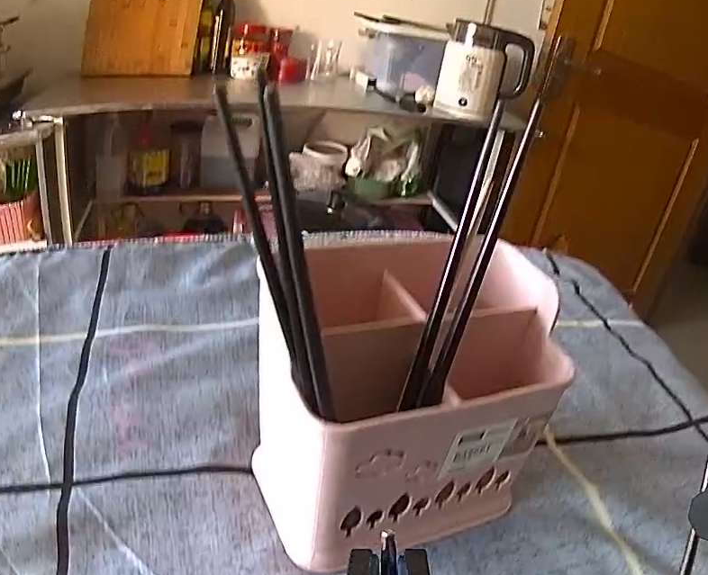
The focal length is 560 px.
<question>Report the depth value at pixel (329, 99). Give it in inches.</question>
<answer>About 49.2 in from the camera.</answer>
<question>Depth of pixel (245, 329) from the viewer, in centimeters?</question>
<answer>43.6 cm.</answer>
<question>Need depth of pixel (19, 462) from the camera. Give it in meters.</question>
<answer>0.291 m, roughly.</answer>
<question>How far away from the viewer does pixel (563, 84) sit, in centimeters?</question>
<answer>The camera is 135.8 cm from pixel (563, 84).</answer>
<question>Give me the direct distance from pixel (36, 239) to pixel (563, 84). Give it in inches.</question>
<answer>Roughly 53.1 in.</answer>
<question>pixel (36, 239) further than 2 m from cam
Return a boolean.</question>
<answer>False</answer>
